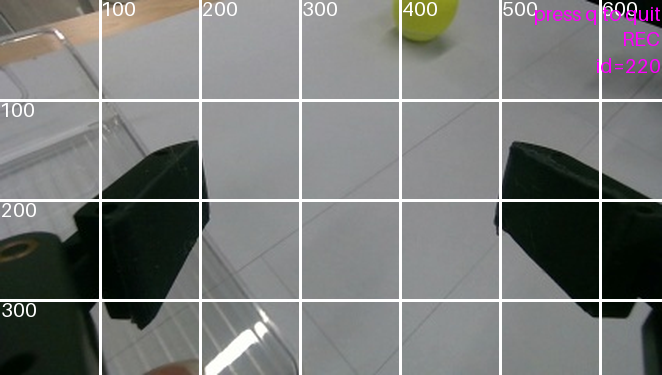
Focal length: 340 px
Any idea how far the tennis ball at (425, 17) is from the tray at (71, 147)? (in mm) 326
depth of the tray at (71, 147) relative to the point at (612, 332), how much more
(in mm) 51
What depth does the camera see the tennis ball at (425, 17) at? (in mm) 331
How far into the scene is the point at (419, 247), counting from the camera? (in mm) 220
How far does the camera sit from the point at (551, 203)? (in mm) 77
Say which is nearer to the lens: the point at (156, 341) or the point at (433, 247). point at (156, 341)
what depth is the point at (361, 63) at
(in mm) 338
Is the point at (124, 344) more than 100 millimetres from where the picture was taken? Yes
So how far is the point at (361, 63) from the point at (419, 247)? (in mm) 203
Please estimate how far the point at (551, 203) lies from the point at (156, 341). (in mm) 187
